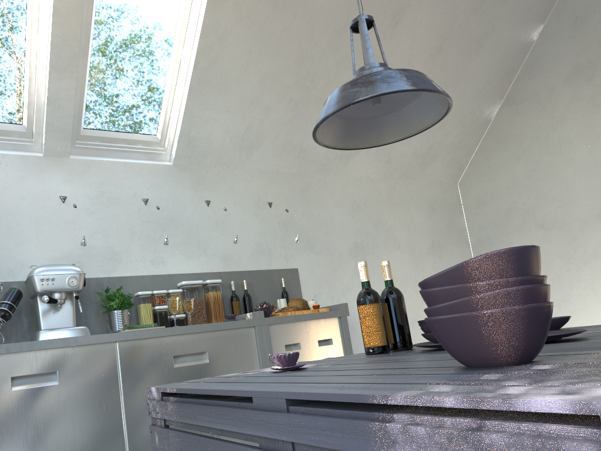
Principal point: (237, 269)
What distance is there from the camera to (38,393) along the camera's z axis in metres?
2.80

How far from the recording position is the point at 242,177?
14.4 feet

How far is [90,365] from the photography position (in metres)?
2.96

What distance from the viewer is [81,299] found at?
139 inches

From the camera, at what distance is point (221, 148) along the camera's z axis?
13.8 feet

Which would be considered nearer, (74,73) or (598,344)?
(598,344)

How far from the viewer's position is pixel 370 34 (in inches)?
163

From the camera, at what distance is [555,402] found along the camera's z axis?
0.55 metres

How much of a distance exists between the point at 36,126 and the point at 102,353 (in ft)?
5.51

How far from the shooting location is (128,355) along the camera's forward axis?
3.08 meters

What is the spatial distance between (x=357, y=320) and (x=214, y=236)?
5.15 ft

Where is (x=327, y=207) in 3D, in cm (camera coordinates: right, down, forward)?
(85, -58, 479)

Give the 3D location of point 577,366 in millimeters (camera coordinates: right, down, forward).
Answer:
(534, 153, 808)

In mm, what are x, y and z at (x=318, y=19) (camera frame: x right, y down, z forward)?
(633, -1886, 3871)

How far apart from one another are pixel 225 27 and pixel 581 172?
3479mm

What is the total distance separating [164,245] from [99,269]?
53 centimetres

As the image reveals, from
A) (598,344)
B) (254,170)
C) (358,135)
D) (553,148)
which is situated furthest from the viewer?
(553,148)

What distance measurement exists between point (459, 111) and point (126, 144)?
3338 millimetres

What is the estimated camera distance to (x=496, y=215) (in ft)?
17.7

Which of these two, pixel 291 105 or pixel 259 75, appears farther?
pixel 291 105

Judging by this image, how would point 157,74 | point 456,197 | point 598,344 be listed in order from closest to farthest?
1. point 598,344
2. point 157,74
3. point 456,197

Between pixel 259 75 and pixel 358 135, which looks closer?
pixel 358 135

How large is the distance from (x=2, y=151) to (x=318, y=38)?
8.16ft
